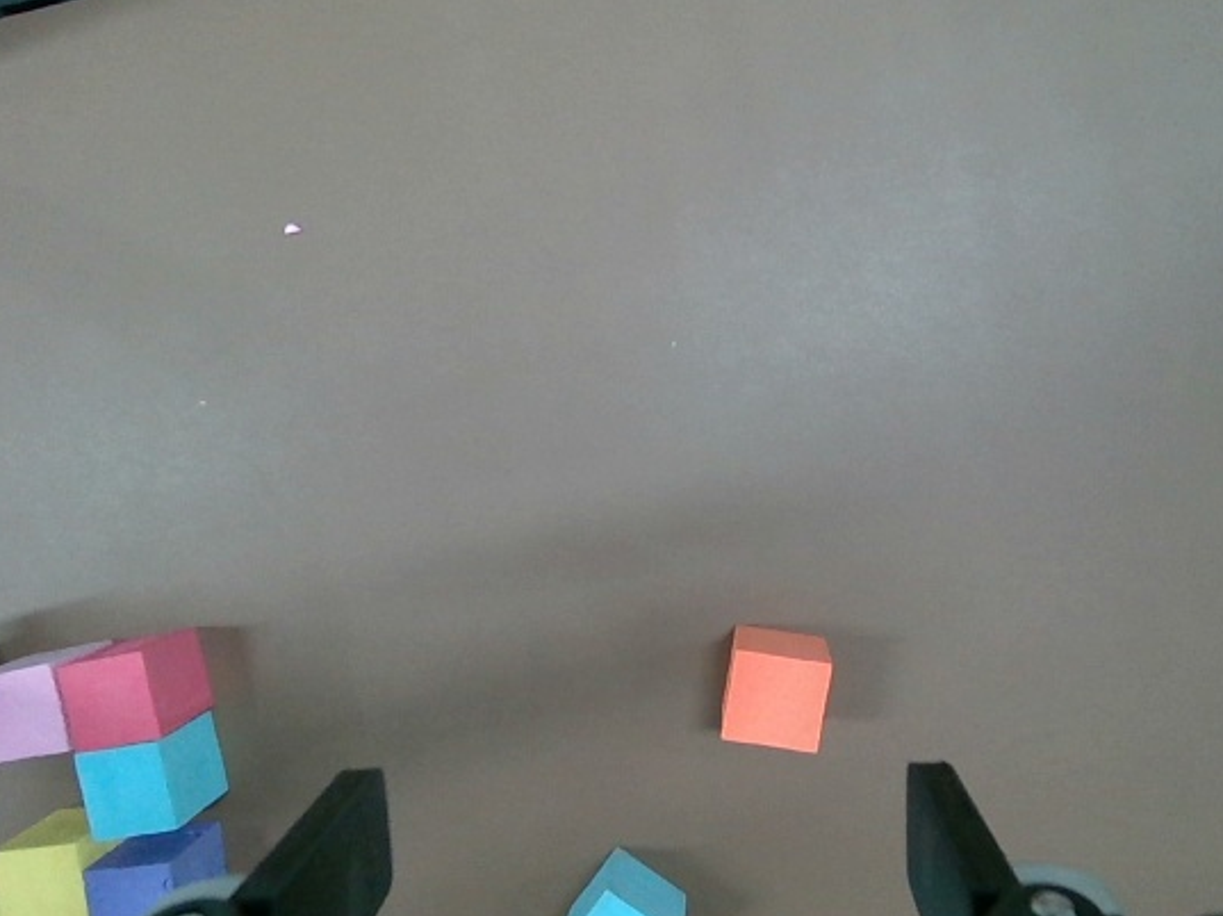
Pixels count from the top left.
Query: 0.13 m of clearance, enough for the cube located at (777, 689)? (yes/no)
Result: Yes.
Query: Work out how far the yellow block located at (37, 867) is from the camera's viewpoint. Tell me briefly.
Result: 0.585 m, roughly.
